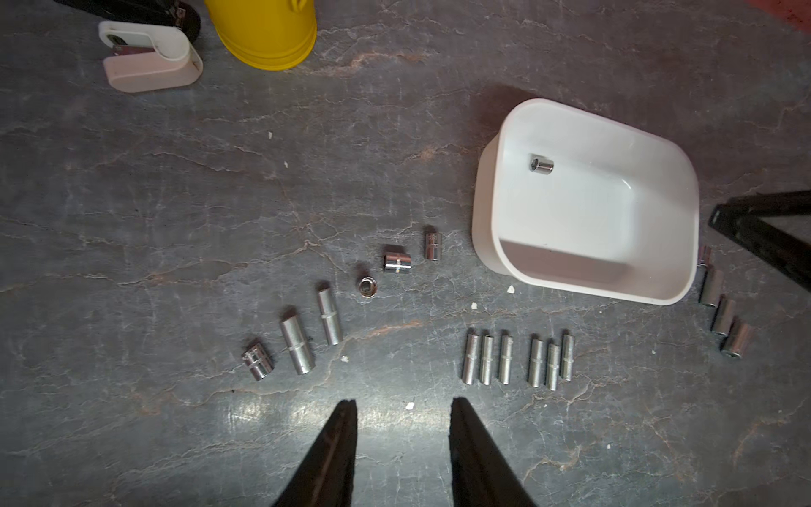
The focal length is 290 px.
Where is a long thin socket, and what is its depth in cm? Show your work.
Location: (291, 324)
Opposite edges: (288, 318), (307, 372)
Span in pixels = √((307 − 288)² + (372 − 318)²) = 57 px
Physical span ≈ 4.8 cm
Distance = focal length × physical span / span in pixels = 290 × 4.8 / 57 = 24.4 cm
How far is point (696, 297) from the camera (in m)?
0.390
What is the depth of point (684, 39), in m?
0.416
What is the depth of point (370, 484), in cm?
27.2
